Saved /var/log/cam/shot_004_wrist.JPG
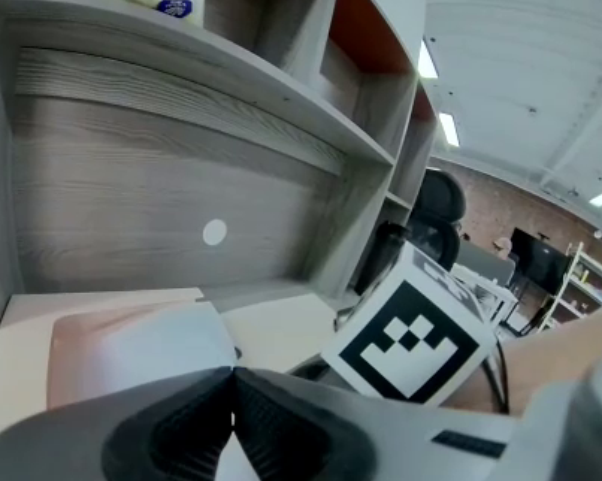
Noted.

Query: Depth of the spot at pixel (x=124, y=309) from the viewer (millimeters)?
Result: 192
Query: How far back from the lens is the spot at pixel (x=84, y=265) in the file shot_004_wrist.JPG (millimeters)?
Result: 217
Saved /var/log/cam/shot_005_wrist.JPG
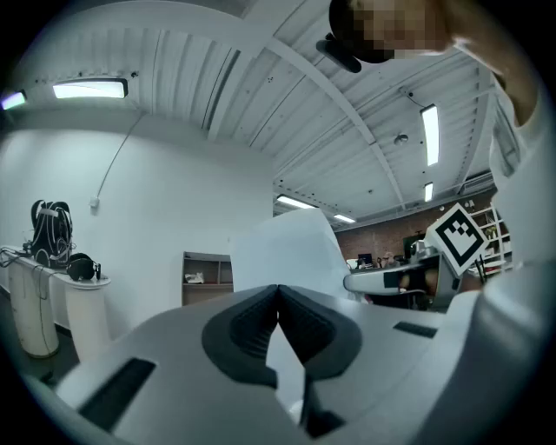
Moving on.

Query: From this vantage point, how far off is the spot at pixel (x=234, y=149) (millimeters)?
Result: 1621
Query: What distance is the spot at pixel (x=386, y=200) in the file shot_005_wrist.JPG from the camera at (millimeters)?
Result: 3325
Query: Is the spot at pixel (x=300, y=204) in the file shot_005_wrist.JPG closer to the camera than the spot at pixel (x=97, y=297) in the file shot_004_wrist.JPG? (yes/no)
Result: no
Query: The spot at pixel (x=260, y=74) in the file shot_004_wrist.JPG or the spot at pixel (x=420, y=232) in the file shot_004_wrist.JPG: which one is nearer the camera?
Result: spot at pixel (x=260, y=74) in the file shot_004_wrist.JPG
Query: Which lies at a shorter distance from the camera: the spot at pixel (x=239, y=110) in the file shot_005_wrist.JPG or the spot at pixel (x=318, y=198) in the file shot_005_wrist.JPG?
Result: spot at pixel (x=239, y=110) in the file shot_005_wrist.JPG
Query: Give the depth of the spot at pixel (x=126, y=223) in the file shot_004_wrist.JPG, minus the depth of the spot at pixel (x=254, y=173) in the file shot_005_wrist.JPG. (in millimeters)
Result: -1473
